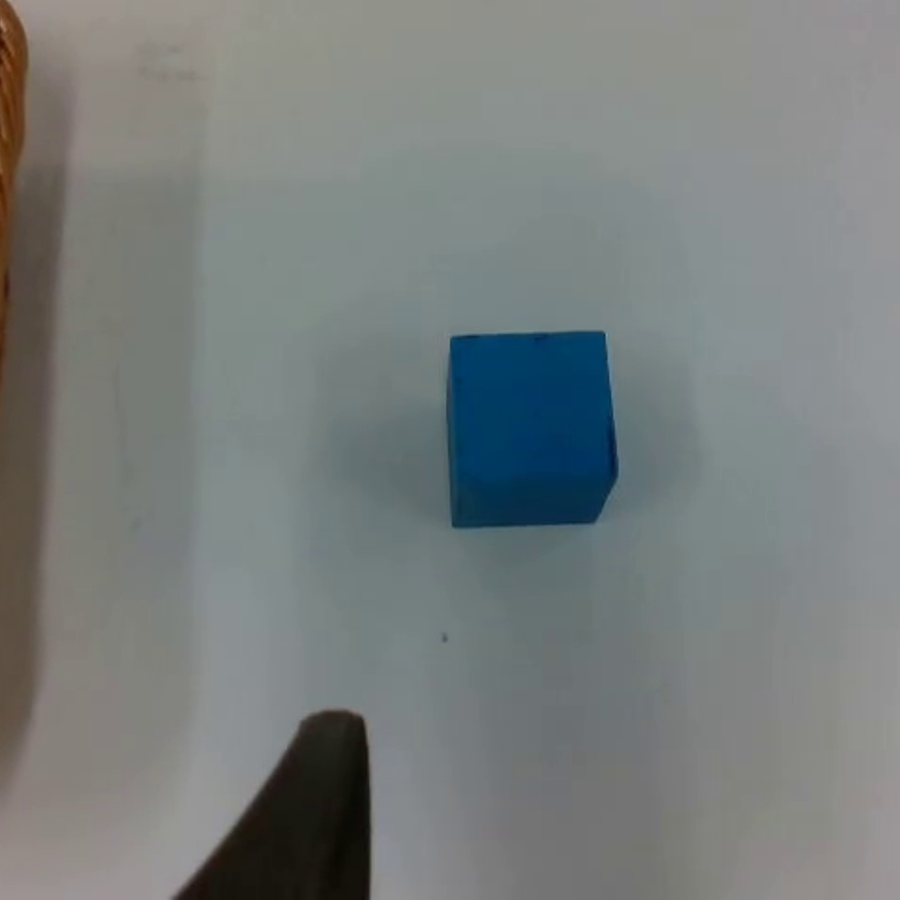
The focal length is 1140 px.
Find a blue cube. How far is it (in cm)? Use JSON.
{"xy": [531, 430], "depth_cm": 34.8}
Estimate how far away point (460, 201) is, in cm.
43.9
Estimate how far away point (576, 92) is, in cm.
45.8
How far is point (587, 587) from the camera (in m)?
0.384
